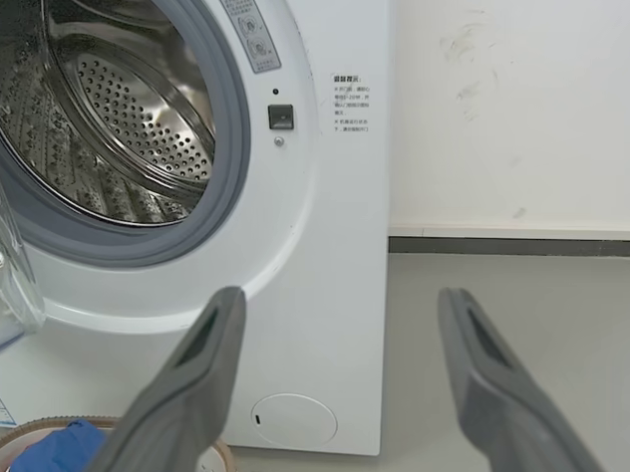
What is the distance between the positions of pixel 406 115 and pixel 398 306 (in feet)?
1.274

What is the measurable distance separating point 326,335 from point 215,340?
1.515 feet

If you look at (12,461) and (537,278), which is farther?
(537,278)

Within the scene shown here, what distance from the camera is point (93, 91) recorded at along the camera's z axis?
846 mm

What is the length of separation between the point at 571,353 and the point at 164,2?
820 millimetres

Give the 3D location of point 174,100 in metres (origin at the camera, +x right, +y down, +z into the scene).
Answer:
(-0.236, -0.226, 0.847)

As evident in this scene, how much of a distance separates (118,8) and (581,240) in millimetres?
1016

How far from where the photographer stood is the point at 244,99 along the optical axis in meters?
0.450

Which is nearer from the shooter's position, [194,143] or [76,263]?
[76,263]

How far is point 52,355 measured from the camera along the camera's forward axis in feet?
2.045

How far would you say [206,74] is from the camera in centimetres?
44.1

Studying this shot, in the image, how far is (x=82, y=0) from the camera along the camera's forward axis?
0.759 metres

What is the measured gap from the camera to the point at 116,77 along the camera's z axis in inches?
32.90

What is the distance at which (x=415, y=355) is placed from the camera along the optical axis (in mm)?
861

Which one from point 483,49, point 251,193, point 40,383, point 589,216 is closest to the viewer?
point 251,193

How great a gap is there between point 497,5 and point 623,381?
69.5 cm

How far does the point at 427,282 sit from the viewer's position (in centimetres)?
106.3

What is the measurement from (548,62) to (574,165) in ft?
0.737

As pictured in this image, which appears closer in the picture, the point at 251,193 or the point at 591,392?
the point at 251,193

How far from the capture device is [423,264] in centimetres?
112.6

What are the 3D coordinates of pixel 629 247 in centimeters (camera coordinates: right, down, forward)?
(71.5, 2.5, 109.0)

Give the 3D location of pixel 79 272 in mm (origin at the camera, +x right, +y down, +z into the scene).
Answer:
(-273, 42, 572)

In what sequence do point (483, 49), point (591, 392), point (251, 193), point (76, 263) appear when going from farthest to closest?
point (483, 49)
point (591, 392)
point (76, 263)
point (251, 193)
